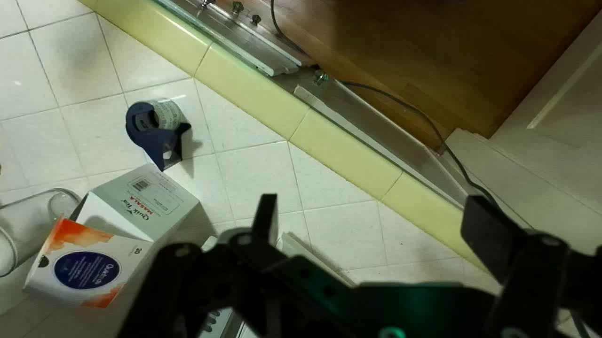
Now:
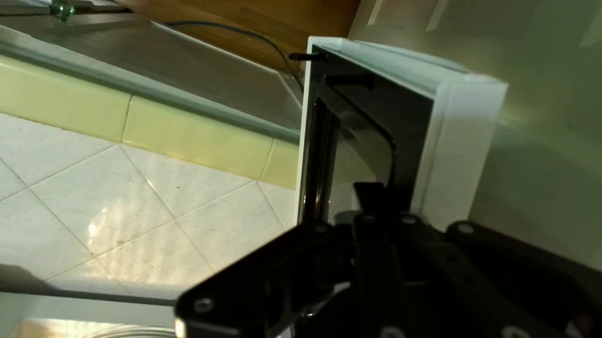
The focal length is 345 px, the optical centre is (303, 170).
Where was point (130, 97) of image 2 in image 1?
[401, 172]
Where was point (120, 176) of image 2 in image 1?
[365, 222]
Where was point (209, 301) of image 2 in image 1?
on the gripper
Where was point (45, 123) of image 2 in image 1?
[338, 173]
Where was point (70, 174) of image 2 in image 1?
[334, 210]
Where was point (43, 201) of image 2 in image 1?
[306, 222]
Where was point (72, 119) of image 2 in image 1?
[357, 175]
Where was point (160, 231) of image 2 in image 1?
[371, 271]
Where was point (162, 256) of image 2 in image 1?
hidden
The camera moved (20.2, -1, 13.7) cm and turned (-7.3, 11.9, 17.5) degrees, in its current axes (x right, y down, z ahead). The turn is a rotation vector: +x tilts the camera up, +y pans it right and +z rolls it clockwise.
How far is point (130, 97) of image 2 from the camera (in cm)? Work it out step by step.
Match in image 1: (401, 172)
Lens distortion: small
Without the rotation = (401, 172) rotated by (7.3, -11.9, -17.5) degrees = (318, 111)
Parallax in x = 318 - 130 = 188 px
Pixels from centre = 318 - 303 = 15 px
Depth = (focal length * move right - pixels from centre * move ahead) / parallax = (345 * 20.2 - 15 * 13.7) / 188 = (6969 - 205.5) / 188 = 6763.5 / 188 = 36.0 cm
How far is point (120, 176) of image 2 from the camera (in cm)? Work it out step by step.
Match in image 1: (365, 222)
Lens distortion: small
Without the rotation = (365, 222) rotated by (7.3, -11.9, -17.5) degrees = (299, 168)
Parallax in x = 299 - 120 = 179 px
Pixels from centre = 299 - 303 = -4 px
Depth = (focal length * move right - pixels from centre * move ahead) / parallax = (345 * 20.2 - (-4) * 13.7) / 179 = (6969 - (-54.8)) / 179 = 7023.8 / 179 = 39.2 cm
